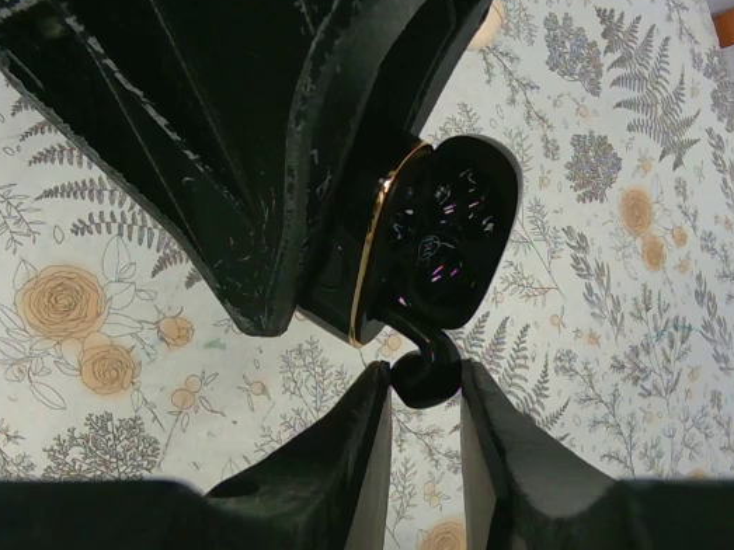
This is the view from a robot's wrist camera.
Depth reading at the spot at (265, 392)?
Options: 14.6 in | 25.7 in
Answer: 14.6 in
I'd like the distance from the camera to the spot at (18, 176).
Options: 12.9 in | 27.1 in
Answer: 12.9 in
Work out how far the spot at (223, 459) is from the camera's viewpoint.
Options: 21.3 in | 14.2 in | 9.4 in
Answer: 14.2 in
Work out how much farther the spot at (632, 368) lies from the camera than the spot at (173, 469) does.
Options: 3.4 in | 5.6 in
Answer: 5.6 in
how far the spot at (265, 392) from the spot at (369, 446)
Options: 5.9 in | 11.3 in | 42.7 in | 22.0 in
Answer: 11.3 in
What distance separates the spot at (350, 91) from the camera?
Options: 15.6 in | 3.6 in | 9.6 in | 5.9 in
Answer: 3.6 in
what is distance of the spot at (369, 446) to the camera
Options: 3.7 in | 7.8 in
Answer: 3.7 in
